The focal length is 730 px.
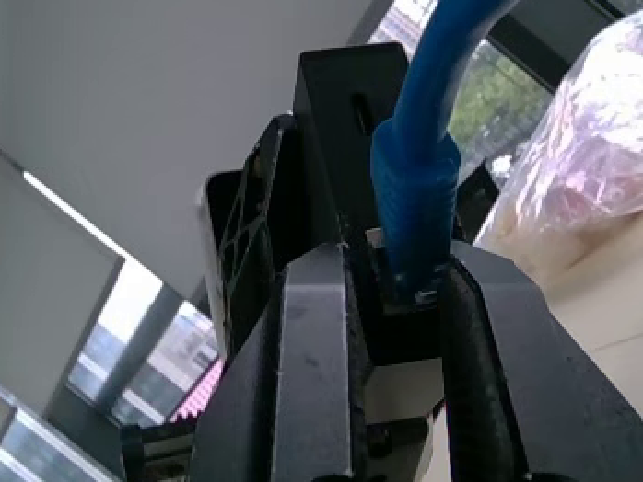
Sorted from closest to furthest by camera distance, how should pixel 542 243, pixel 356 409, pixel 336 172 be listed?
pixel 356 409 → pixel 336 172 → pixel 542 243

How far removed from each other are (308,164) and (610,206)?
0.366 m

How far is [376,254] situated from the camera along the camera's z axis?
9.9 centimetres

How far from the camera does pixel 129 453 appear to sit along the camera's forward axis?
7.28 inches

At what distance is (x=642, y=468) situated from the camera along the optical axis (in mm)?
61

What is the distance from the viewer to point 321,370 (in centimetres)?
6.8

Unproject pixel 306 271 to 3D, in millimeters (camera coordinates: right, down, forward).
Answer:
(-2, 3, 84)

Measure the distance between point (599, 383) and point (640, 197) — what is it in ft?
1.335

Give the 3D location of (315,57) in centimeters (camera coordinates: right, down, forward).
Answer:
(-0.1, -3.5, 13.8)

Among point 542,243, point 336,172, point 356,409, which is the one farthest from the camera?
point 542,243

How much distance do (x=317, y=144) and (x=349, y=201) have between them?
0.049 ft

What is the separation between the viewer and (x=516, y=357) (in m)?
0.069

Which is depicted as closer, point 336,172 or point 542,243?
point 336,172

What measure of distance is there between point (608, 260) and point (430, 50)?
0.442 metres

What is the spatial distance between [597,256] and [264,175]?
15.11 inches

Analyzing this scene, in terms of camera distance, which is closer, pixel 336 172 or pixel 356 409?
pixel 356 409

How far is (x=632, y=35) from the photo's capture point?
518 mm

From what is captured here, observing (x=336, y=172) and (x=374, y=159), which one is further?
(x=336, y=172)

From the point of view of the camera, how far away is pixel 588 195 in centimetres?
47.2

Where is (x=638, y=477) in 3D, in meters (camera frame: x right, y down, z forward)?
(0.027, 0.020, 0.060)

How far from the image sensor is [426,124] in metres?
0.073

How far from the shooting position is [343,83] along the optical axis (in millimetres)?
135
